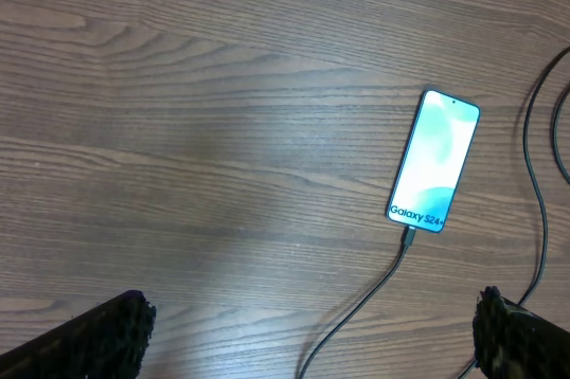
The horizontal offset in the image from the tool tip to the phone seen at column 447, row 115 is 5.9 inches right.
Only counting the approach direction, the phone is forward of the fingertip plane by 12.8 inches.
